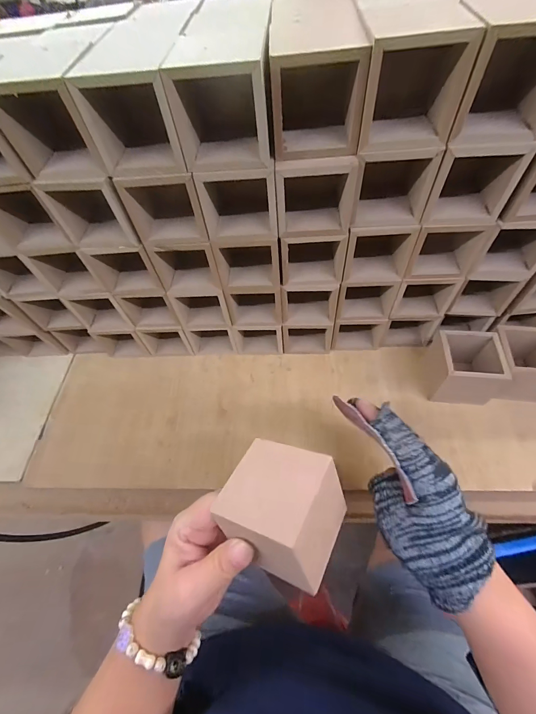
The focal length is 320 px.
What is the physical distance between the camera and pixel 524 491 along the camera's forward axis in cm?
32.4

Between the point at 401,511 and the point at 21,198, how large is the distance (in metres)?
0.41

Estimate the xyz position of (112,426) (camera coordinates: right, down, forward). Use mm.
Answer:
(-188, 84, 389)

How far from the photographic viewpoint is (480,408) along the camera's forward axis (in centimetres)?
36.7

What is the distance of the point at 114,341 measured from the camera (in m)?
0.46

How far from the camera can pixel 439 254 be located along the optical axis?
343 millimetres

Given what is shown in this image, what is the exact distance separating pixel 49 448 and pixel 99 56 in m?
0.38

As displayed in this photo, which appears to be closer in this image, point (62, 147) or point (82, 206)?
point (62, 147)

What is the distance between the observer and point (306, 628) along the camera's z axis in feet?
1.27

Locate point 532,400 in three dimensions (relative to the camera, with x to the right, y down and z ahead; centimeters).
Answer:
(30.3, 5.0, 36.8)

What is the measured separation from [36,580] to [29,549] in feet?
0.17

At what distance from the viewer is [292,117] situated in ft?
1.05

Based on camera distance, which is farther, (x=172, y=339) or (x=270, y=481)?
(x=172, y=339)

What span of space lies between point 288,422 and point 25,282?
1.139 ft

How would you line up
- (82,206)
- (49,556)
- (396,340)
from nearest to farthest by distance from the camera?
(82,206), (396,340), (49,556)

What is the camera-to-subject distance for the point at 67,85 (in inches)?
7.86

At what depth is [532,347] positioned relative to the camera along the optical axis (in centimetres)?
37.9

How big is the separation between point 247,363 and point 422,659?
0.38m

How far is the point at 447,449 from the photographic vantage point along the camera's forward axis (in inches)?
13.74

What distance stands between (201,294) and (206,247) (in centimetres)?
6.7

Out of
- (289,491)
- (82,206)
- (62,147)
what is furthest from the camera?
(82,206)

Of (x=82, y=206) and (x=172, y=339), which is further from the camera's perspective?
(x=172, y=339)

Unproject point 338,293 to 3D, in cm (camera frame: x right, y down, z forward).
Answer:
(7.5, -6.8, 34.4)
